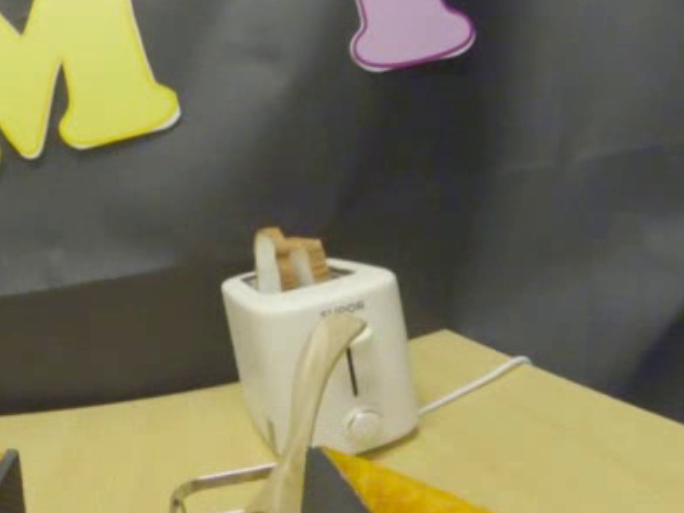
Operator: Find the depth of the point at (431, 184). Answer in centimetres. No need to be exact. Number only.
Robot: 67
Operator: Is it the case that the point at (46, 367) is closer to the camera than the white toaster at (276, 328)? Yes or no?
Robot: no
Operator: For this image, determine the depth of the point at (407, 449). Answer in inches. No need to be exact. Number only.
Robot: 18
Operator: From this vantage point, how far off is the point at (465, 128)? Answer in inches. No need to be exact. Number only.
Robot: 26
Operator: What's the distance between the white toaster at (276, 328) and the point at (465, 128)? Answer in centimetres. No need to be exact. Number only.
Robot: 38
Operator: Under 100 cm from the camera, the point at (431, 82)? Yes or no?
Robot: yes
